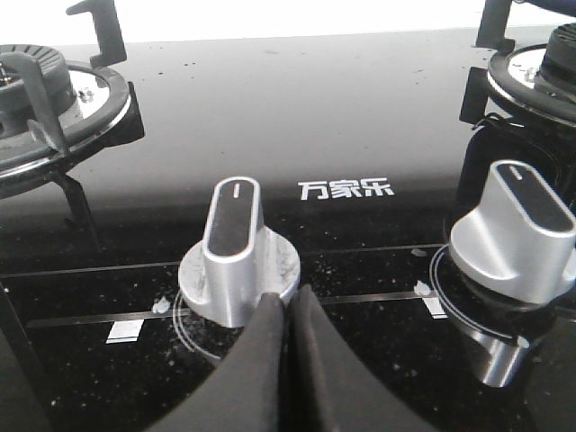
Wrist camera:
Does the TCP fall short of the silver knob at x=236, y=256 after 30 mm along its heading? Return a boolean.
false
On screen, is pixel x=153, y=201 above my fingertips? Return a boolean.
true
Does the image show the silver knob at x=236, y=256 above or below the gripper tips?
above
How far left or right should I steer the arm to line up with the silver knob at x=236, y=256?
left by 0.6 in
